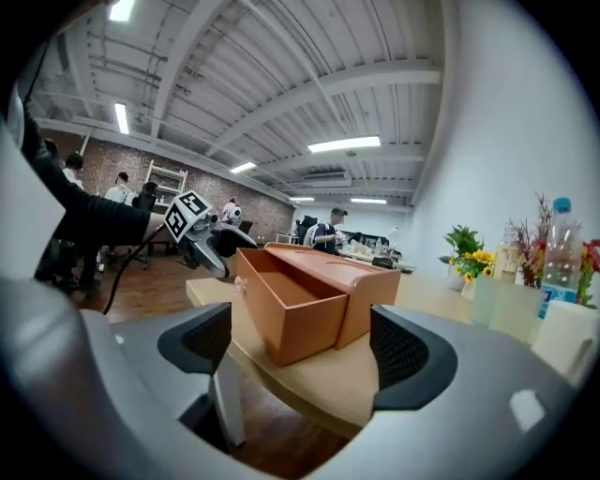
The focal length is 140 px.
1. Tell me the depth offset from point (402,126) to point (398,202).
2.84 metres
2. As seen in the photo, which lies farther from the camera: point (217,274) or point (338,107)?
Point (338,107)
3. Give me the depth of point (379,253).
1.62 metres
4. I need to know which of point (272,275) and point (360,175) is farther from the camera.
Point (360,175)
